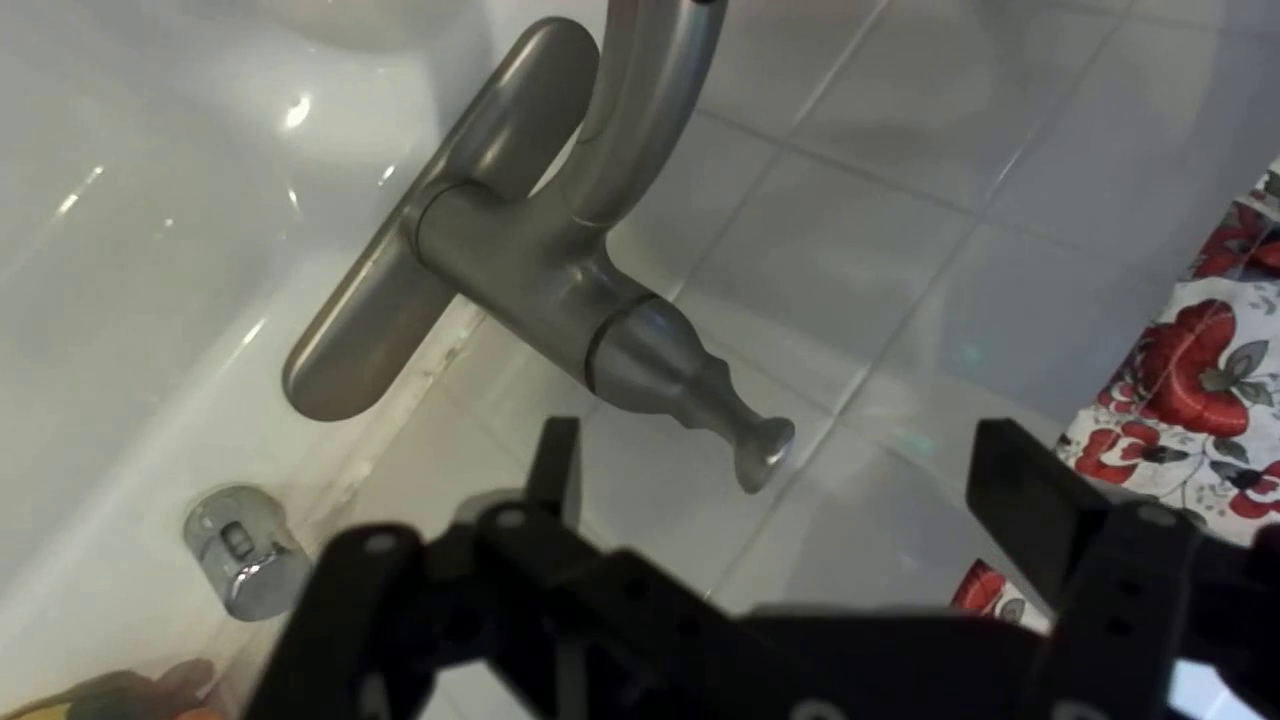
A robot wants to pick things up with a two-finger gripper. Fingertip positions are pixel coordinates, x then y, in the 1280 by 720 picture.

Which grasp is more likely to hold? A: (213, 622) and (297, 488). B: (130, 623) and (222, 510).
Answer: A

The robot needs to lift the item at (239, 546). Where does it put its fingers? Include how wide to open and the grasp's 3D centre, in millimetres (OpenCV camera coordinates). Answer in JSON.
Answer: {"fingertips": [[177, 574], [317, 527]], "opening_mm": 67, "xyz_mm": [-205, 98, 383]}

